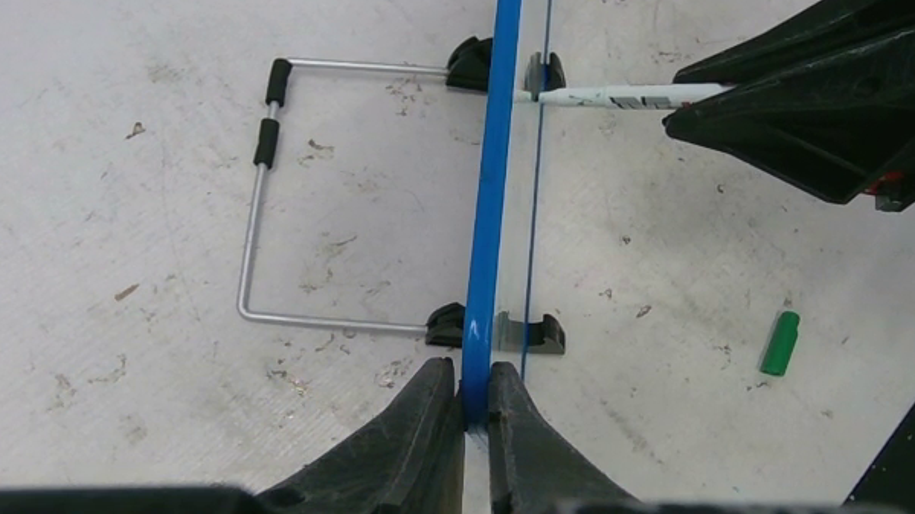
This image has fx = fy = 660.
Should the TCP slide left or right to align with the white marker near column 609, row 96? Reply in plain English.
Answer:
In this image, the white marker near column 609, row 96 sits on the gripper's right.
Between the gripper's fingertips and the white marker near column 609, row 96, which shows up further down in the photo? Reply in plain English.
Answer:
In the photo, the gripper's fingertips appear further down.
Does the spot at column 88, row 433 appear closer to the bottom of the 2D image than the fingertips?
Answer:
Yes.
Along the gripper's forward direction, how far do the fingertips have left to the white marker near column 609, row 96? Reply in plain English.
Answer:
To be level with the white marker near column 609, row 96, the gripper must still advance 16.3 centimeters.
